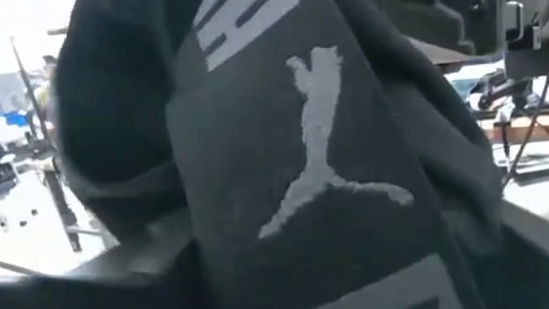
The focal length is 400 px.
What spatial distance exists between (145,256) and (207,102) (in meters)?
0.03

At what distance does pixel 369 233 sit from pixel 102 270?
0.137 ft

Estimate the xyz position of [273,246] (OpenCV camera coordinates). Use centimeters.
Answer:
(0.0, 1.6, 7.0)

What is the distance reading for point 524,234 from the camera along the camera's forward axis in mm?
70

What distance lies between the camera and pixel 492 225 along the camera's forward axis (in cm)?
7.3

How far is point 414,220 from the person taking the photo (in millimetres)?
63

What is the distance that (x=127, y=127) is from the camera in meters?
0.09

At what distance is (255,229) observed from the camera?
0.07m

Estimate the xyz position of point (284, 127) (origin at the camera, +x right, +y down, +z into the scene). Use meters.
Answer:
(0.002, -0.005, 0.072)

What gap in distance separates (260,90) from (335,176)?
2.2 cm

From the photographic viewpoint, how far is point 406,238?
0.208 feet

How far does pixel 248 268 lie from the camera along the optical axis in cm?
7.2

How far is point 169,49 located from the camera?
0.09 m

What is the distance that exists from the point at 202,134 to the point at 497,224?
0.06 m

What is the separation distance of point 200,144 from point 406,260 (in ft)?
0.14

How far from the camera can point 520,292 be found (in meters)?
0.07

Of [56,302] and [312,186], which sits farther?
[312,186]

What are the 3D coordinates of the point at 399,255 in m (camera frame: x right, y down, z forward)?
(0.020, 0.016, 0.063)

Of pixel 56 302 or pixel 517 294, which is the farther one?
pixel 517 294

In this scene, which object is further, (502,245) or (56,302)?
(502,245)
